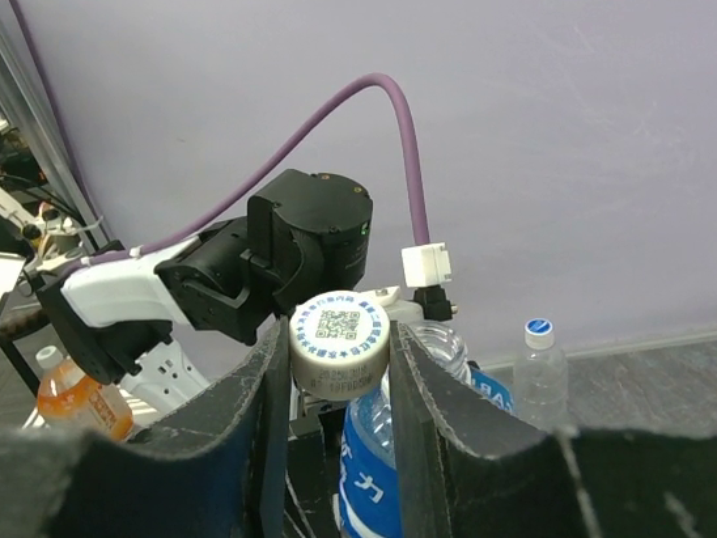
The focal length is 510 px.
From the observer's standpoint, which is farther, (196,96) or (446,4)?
(196,96)

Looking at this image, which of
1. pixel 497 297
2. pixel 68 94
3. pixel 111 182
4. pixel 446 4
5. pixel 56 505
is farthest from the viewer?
pixel 497 297

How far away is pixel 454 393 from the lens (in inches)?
3.68

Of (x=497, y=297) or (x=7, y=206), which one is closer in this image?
(x=497, y=297)

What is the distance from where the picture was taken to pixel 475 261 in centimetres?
79.3

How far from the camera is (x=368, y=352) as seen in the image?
13.5 cm

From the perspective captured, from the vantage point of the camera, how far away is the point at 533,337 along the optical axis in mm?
581

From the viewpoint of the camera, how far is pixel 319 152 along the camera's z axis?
0.69m

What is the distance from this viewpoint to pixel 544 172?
2.336ft

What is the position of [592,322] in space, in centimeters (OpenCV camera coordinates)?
(39.3, 9.0, 86.3)

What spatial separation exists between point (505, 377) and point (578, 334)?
16.6cm

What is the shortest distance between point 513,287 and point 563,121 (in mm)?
271

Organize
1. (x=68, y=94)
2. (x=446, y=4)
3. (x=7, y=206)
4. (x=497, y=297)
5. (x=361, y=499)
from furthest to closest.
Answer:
(x=7, y=206), (x=497, y=297), (x=68, y=94), (x=446, y=4), (x=361, y=499)

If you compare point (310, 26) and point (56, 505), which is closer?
point (56, 505)

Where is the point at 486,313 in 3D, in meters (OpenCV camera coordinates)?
(0.211, 0.074, 0.852)

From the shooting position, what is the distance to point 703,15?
60.1 cm

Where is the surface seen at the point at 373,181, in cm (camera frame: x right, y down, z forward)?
(2.1, -12.3, 71.8)

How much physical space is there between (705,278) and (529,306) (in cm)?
27.7

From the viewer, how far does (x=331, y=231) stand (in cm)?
27.3

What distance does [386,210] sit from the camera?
74.3 cm

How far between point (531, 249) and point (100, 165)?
2.101 feet

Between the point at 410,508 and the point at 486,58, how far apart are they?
63.3 centimetres

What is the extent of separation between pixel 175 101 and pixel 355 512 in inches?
23.57
